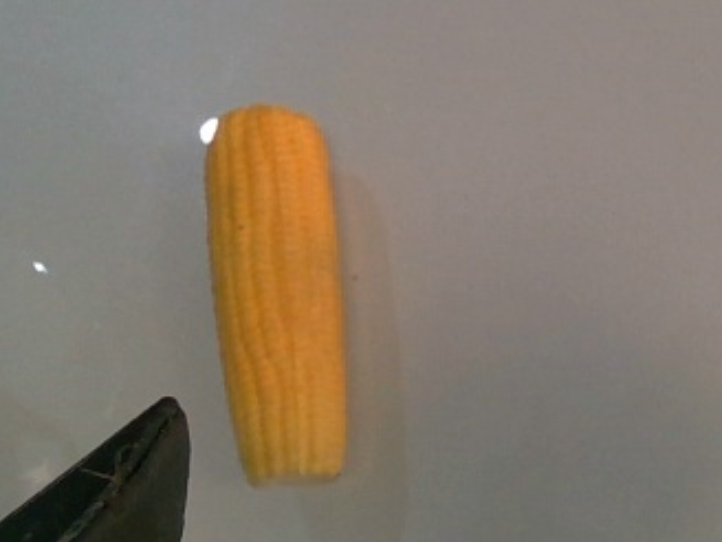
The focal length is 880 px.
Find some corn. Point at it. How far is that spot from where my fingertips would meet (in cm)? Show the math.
Where the fingertips would meet: pixel (544, 436), depth ≈ 10.0 cm
Corn: pixel (271, 234), depth ≈ 33.3 cm
Ahead = object depth − fingertip depth = 33.3 − 10.0 = 23.3 cm
Right of the fingertips ≈ -8.5 cm
Down from the fingertips ≈ -2.4 cm
Total distance = √(ahead² + right² + down²) = √(23.3² + (-8.5)² + (-2.4)²) = 24.9 cm
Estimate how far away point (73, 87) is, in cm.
43.5
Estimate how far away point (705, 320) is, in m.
0.355
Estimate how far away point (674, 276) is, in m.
0.363
